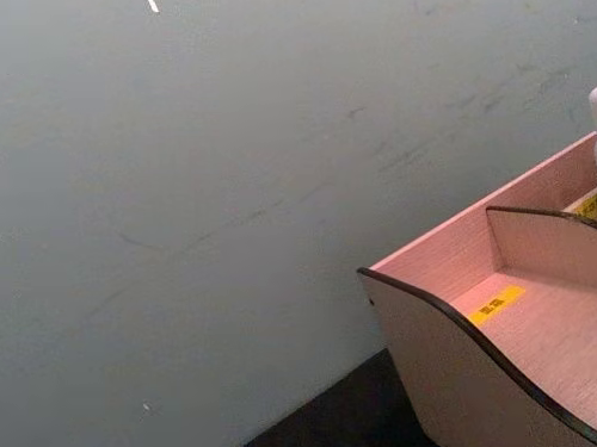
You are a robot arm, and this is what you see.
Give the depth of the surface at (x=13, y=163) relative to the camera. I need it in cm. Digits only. 31.9
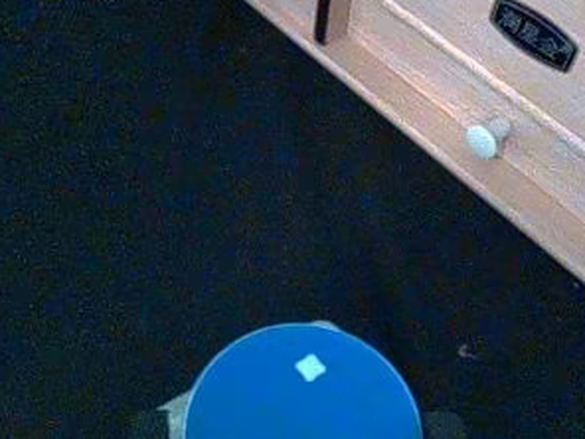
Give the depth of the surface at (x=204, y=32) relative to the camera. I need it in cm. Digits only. 32.1
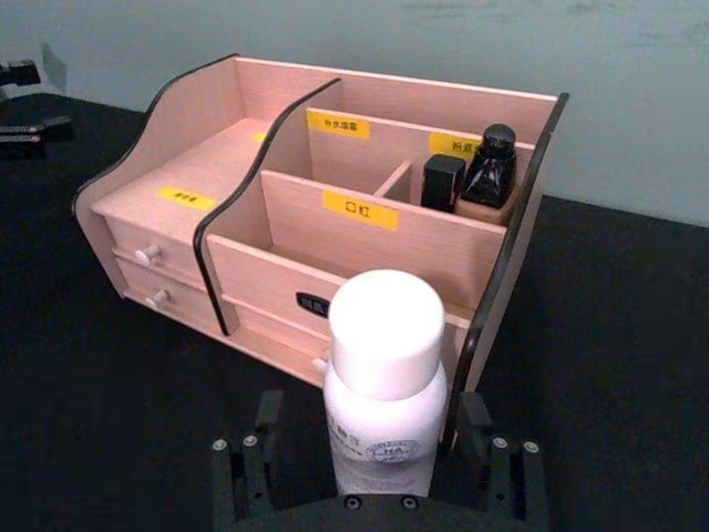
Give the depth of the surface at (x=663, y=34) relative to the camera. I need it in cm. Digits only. 33.0
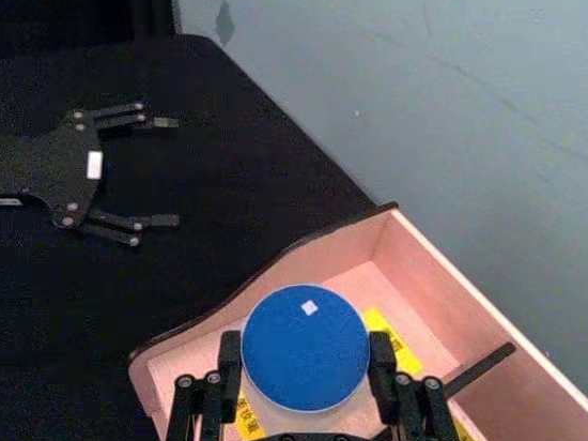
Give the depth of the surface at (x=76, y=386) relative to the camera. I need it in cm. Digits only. 31.0
